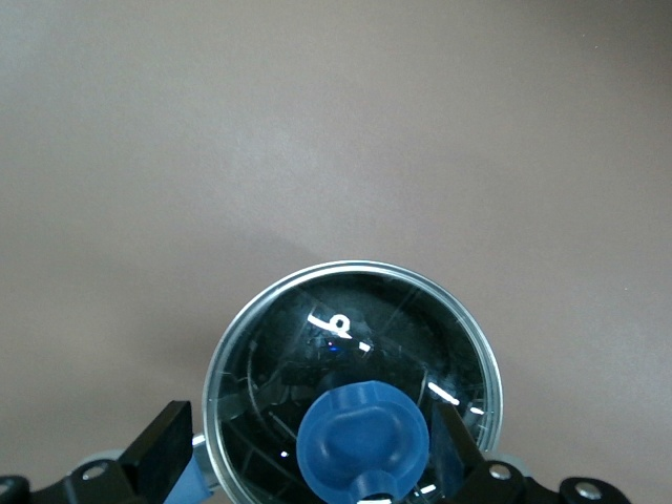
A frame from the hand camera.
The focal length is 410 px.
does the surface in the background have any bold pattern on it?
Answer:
no, it's a plain, mostly smooth greyish-beige surface.
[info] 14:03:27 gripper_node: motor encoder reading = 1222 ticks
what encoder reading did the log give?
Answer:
the log gave a motor encoder reading of 1222 ticks.
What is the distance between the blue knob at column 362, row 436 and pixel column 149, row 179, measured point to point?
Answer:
Around 245 millimeters
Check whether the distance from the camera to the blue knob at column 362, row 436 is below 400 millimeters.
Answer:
Yep
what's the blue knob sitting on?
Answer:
a glass lid with a metal rim
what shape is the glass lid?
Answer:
round, like a circle
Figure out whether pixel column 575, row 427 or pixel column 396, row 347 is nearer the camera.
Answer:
Pixel column 396, row 347
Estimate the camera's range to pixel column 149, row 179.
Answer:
Around 310 millimeters
